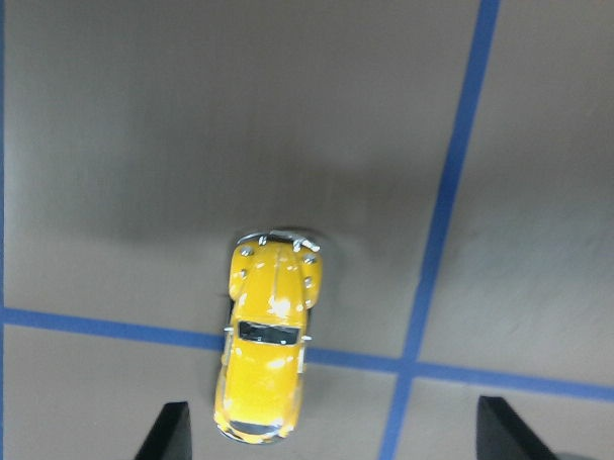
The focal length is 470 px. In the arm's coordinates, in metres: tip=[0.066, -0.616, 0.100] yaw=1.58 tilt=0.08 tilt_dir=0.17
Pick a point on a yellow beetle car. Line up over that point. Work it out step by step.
Yellow beetle car: pixel (275, 268)
Where the gripper would land: (313, 309)
Gap right in the picture ≈ -0.020 m
Gap up in the picture ≈ 0.033 m
Picture right, in the arm's axes = (cos(yaw), sin(yaw)) = (cos(1.58), sin(1.58)) = (-0.009, 1.000)
Picture up, in the arm's axes = (-sin(yaw), cos(yaw)) = (-1.000, -0.009)
Move = gap right · picture right + gap up · picture up = -0.020 · (-0.009, 1.000) + 0.033 · (-1.000, -0.009) = (-0.033, -0.020) m
Target = tip + move = (0.066, -0.616) + (-0.033, -0.020) = (0.033, -0.636) m
Distance to move = √((-0.033)² + (-0.020)²) = 0.039 m
Lined up already (within 0.02 m)? 0.039 ≥ 0.02, so no
